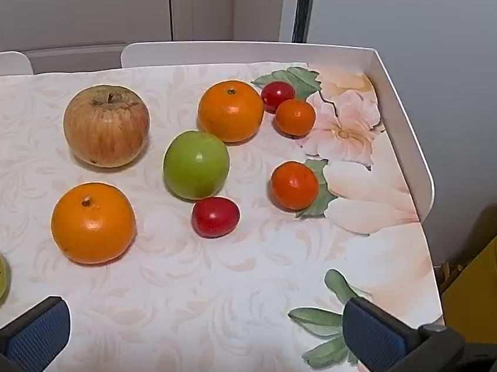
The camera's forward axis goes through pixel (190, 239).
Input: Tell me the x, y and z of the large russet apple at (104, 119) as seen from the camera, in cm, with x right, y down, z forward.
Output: (-7.8, -6.2, 33.7)
